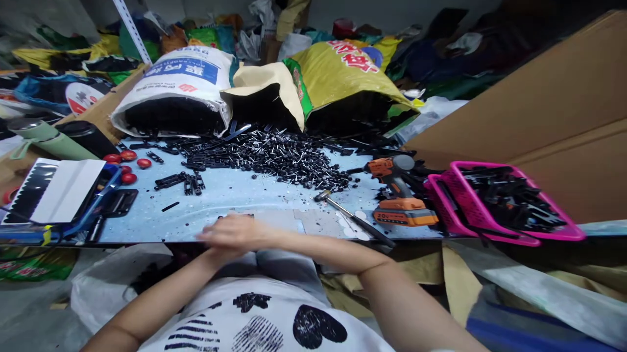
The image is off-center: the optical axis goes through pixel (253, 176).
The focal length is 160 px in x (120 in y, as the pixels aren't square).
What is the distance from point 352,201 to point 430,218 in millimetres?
179

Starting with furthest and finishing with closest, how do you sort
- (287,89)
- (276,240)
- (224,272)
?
(287,89)
(224,272)
(276,240)

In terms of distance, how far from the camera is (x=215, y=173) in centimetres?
57.0

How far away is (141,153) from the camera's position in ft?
2.01

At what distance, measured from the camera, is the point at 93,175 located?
410 millimetres

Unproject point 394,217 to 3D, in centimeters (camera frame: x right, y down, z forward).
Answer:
(38.5, 14.9, 42.4)

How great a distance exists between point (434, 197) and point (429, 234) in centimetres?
17.0

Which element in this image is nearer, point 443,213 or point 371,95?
point 443,213

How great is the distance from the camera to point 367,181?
0.59 m

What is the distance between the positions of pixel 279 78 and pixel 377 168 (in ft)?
1.59

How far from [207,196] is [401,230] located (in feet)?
2.03

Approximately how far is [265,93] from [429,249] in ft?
3.50

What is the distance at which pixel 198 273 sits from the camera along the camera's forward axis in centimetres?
30.1

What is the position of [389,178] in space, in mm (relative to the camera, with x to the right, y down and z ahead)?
(394, 8, 449)

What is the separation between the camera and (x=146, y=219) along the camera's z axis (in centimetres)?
44.0

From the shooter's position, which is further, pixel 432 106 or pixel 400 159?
pixel 432 106

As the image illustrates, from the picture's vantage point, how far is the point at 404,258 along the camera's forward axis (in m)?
0.61

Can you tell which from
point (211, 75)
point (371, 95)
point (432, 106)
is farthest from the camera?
point (432, 106)

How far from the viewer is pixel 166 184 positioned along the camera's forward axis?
0.51m

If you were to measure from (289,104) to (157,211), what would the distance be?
0.65 metres

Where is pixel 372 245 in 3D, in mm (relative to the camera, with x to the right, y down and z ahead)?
(579, 442, 752)

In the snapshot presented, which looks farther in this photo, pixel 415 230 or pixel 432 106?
pixel 432 106

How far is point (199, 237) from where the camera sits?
0.814 ft
